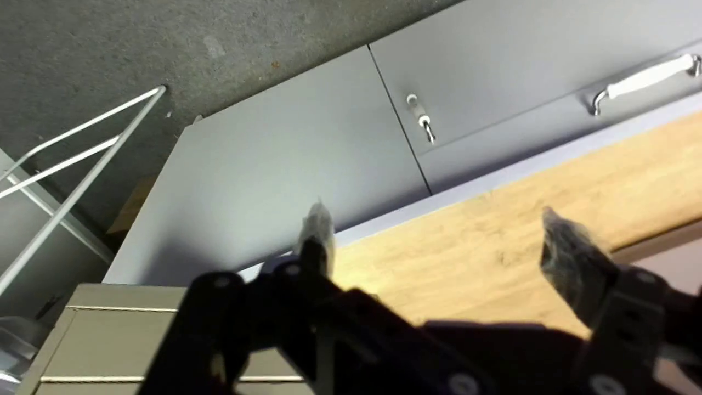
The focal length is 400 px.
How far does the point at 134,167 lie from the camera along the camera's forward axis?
1403 millimetres

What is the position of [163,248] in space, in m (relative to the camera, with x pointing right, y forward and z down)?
(-0.355, 0.753, 0.096)

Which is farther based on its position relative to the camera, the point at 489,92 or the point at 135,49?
the point at 135,49

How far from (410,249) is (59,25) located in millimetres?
1214

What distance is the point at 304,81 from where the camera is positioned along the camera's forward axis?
1.124 m

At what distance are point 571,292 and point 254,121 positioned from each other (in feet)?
3.346

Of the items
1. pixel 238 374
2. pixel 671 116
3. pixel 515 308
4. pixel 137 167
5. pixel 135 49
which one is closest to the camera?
pixel 238 374

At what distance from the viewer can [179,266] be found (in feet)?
2.239

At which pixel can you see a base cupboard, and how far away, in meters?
(323, 143), 0.806 meters

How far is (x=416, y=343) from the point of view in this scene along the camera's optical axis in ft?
0.262

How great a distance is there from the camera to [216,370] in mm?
80

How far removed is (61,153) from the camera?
1.359m

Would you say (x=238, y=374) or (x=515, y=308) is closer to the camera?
(x=238, y=374)

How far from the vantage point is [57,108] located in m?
1.271

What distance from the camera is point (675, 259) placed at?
53.4 cm

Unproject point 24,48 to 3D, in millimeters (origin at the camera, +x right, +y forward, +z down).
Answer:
(-945, 1157, -429)

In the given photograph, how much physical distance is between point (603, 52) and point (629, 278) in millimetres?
651

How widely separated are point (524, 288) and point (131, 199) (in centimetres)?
136.8
